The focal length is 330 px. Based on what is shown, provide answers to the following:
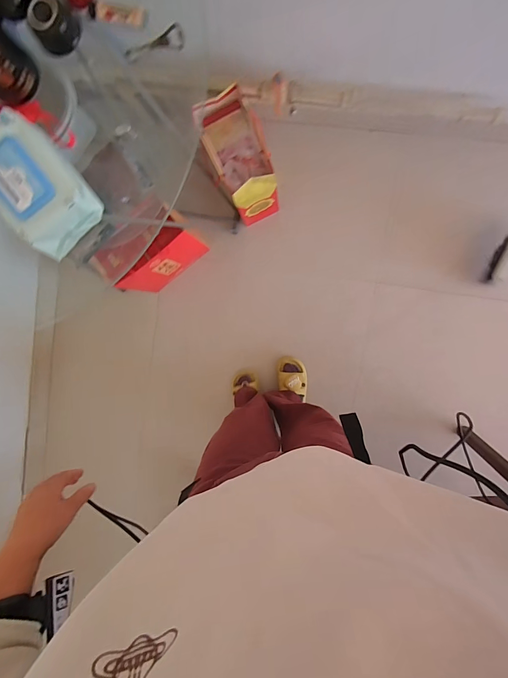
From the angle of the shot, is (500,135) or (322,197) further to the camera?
(322,197)

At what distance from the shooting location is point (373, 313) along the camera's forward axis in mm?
1187

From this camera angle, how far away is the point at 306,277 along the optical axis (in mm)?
1285

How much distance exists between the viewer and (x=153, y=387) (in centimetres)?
129.8

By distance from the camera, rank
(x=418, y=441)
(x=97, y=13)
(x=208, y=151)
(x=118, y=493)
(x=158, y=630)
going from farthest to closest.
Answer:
(x=118, y=493)
(x=418, y=441)
(x=208, y=151)
(x=97, y=13)
(x=158, y=630)

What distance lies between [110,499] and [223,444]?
2.921ft

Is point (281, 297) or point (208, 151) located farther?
point (281, 297)

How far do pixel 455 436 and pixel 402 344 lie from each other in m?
0.353

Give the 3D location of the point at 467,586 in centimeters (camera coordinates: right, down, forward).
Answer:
(10.7, 12.4, 16.3)

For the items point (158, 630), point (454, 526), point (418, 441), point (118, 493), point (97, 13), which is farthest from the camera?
point (118, 493)

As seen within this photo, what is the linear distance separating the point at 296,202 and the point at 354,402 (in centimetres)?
77.7

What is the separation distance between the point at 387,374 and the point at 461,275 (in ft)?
1.342

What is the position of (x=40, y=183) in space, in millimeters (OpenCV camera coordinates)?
(-274, -199, 417)

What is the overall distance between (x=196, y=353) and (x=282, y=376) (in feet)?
1.147

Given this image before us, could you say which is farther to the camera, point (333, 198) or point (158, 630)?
point (333, 198)

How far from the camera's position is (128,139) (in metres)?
0.750

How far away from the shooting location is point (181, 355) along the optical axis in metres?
1.240

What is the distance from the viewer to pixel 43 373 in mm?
1268

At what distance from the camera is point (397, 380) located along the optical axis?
1.187 metres

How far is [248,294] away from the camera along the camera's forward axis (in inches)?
51.53

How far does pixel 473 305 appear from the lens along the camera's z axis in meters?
1.059

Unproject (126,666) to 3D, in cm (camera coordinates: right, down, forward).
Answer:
(-6.6, 17.1, 16.9)

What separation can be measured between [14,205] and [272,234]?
37.13 inches
